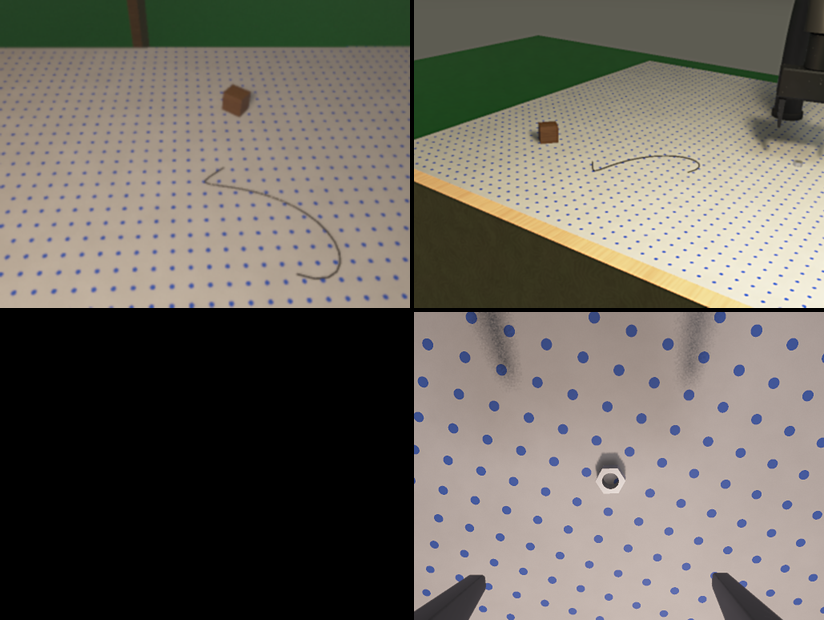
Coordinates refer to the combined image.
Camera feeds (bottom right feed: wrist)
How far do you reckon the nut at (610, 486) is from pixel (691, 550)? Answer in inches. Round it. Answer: Somewhere around 3 inches.
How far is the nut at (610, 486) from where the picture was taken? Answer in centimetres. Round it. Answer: The depth is 20 centimetres.
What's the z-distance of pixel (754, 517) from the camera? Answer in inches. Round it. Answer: 8 inches.
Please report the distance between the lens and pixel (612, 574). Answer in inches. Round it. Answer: That's 9 inches.
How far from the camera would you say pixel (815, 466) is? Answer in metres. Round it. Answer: Somewhere near 0.20 metres.
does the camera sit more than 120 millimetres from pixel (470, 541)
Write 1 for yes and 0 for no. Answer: 1
